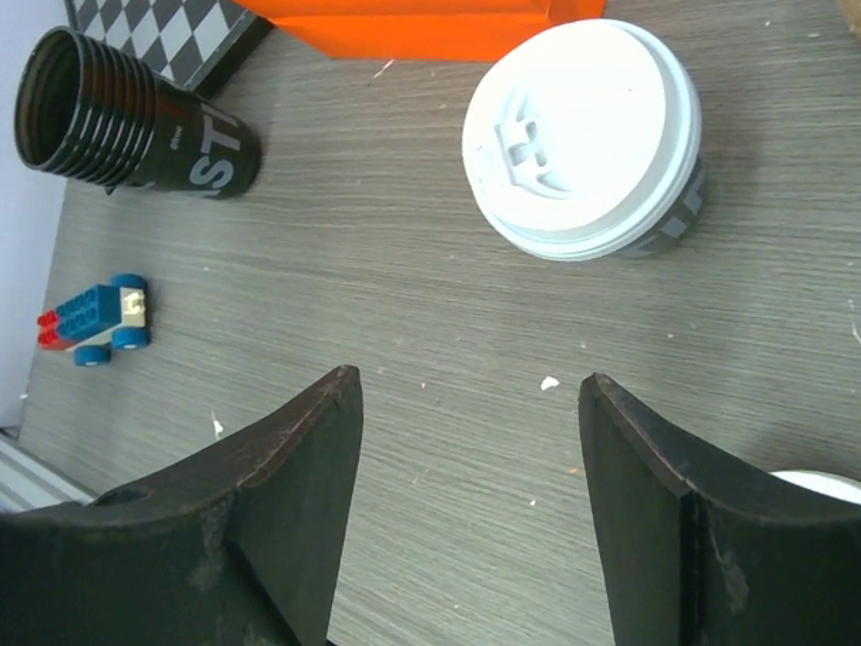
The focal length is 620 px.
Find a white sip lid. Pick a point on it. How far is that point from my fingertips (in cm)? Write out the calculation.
Where the fingertips would meet: pixel (469, 386), depth ≈ 14.9 cm
White sip lid: pixel (583, 124), depth ≈ 21.8 cm
Ahead = object depth − fingertip depth = 21.8 − 14.9 = 6.9 cm
Right of the fingertips ≈ 3.9 cm
Down from the fingertips ≈ -8.4 cm
Straight-line distance = √(ahead² + right² + down²) = √(6.9² + 3.9² + (-8.4)²) = 11.5 cm
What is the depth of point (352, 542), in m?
0.39
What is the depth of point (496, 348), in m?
0.34
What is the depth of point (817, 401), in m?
0.26
